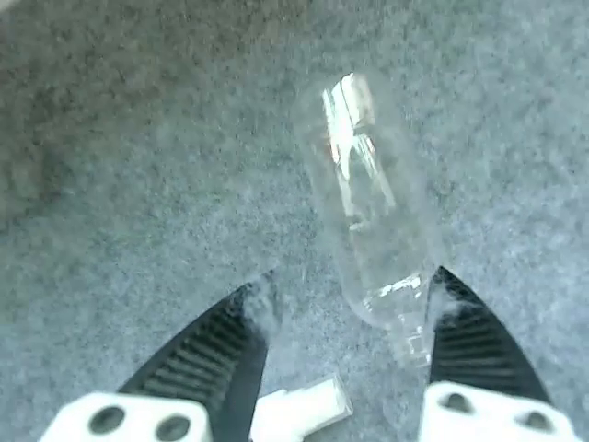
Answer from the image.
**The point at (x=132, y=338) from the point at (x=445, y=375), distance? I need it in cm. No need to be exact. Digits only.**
17

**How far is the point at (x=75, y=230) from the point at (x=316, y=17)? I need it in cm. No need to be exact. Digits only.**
16

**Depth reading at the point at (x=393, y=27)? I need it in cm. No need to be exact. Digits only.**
19

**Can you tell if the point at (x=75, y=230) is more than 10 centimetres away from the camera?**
yes

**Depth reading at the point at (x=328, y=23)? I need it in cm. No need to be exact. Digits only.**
20

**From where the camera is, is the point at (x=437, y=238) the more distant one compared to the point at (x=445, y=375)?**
yes

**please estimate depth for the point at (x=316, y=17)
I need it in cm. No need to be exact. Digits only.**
20

